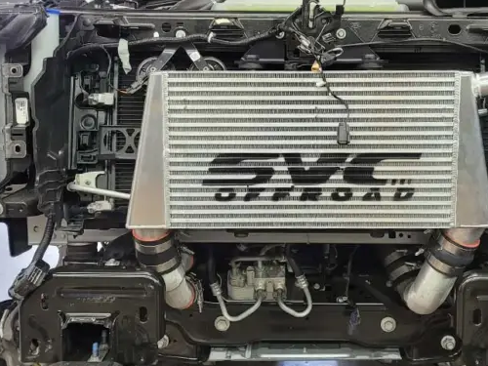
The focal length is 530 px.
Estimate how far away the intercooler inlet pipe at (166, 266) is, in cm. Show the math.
Edge pixels: (137, 229), (189, 308)
Actual span ≈ 29.5 cm
Apparent span = √((189 − 137)² + (308 − 229)²) = 95 px
Distance = focal length × actual span ÷ apparent span = 530 × 29.5 ÷ 95 = 164.6 cm
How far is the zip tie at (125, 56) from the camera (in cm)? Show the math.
Edge pixels: (121, 38), (126, 74)
Actual span ≈ 11.7 cm
Apparent span = √((126 − 121)² + (74 − 38)²) = 36 px
Distance = focal length × actual span ÷ apparent span = 530 × 11.7 ÷ 36 = 172.2 cm
